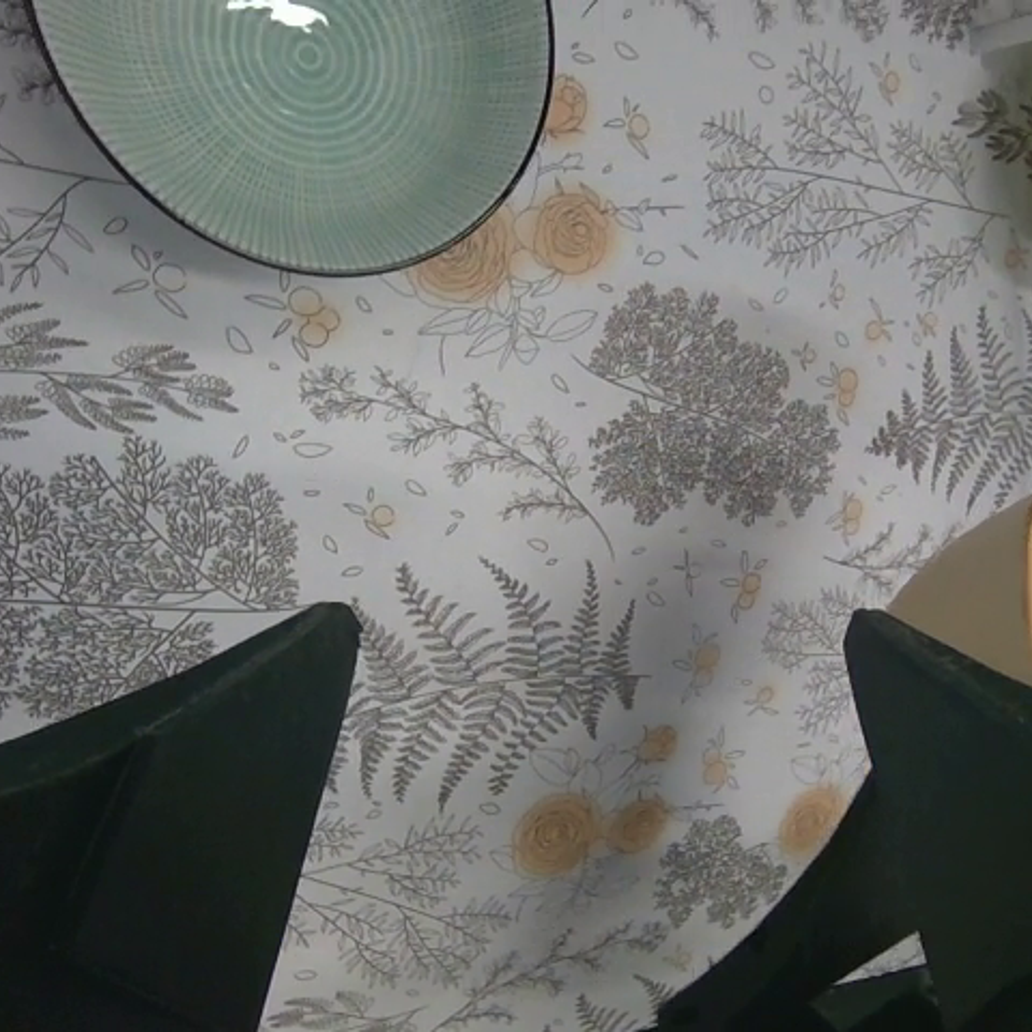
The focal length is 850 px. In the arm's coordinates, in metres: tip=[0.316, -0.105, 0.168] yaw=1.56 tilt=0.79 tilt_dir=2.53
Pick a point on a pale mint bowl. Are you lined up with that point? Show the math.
Pale mint bowl: pixel (334, 138)
Where the gripper would land if it went straight down: (376, 476)
Offset right in the picture ≈ -0.010 m
Offset up in the picture ≈ 0.099 m
Picture right, in the arm's axes = (cos(yaw), sin(yaw)) = (cos(1.56), sin(1.56)) = (0.011, 1.000)
Picture up, in the arm's axes = (-sin(yaw), cos(yaw)) = (-1.000, 0.011)
Move = offset right × picture right + offset up × picture up = -0.010 × (0.011, 1.000) + 0.099 × (-1.000, 0.011) = (-0.099, -0.009) m
Goal = tip + move = (0.316, -0.105) + (-0.099, -0.009) = (0.217, -0.114) m
Length of the move = √((-0.099)² + (-0.009)²) = 0.099 m
Lined up (within 0.02 m)? 0.099 ≥ 0.02, so no
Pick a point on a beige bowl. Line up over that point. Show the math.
Beige bowl: pixel (1026, 592)
Where the gripper would land if it went straight down: (376, 476)
Offset right in the picture ≈ 0.124 m
Offset up in the picture ≈ -0.015 m
Picture right, in the arm's axes = (cos(yaw), sin(yaw)) = (cos(1.56), sin(1.56)) = (0.011, 1.000)
Picture up, in the arm's axes = (-sin(yaw), cos(yaw)) = (-1.000, 0.011)
Move = offset right × picture right + offset up × picture up = 0.124 × (0.011, 1.000) + (-0.015) × (-1.000, 0.011) = (0.016, 0.124) m
Goal = tip + move = (0.316, -0.105) + (0.016, 0.124) = (0.332, 0.019) m
Length of the move = √(0.016² + 0.124²) = 0.125 m
Lined up before the move (within 0.02 m)? 0.125 ≥ 0.02, so no
